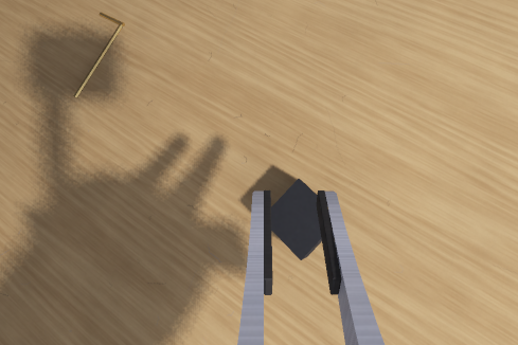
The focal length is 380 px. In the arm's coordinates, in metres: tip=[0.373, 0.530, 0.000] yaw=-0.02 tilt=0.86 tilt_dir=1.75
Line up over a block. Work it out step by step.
Block: pixel (297, 219)
Going straight down, the gripper lands at: (315, 208)
Offset right in the image ≈ -0.010 m
Offset up in the image ≈ -0.005 m
Image right, in the arm's axes = (cos(yaw), sin(yaw)) = (cos(-0.02), sin(-0.02)) = (1.000, -0.020)
Image up, in the arm's axes = (-sin(yaw), cos(yaw)) = (0.020, 1.000)
Move = offset right * image right + offset up * image up = -0.010 * (1.000, -0.020) + (-0.005) * (0.020, 1.000) = (-0.010, -0.005) m
Target = tip + move = (0.373, 0.530) + (-0.010, -0.005) = (0.363, 0.525) m
Distance to move = sqrt((-0.010)^2 + (-0.005)^2) = 0.011 m
Already lined up (within 0.02 m)? 0.011 < 0.02, so yes
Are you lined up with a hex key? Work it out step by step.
Hex key: pixel (103, 52)
Going straight down, the gripper lands at: (315, 208)
Offset right in the image ≈ -0.151 m
Offset up in the image ≈ 0.113 m
Image right, in the arm's axes = (cos(yaw), sin(yaw)) = (cos(-0.02), sin(-0.02)) = (1.000, -0.020)
Image up, in the arm's axes = (-sin(yaw), cos(yaw)) = (0.020, 1.000)
Move = offset right * image right + offset up * image up = -0.151 * (1.000, -0.020) + 0.113 * (0.020, 1.000) = (-0.149, 0.116) m
Target = tip + move = (0.373, 0.530) + (-0.149, 0.116) = (0.224, 0.646) m
Distance to move = sqrt((-0.149)^2 + 0.116^2) = 0.189 m
Lined up (within 0.02 m)? 0.189 >= 0.02, so no
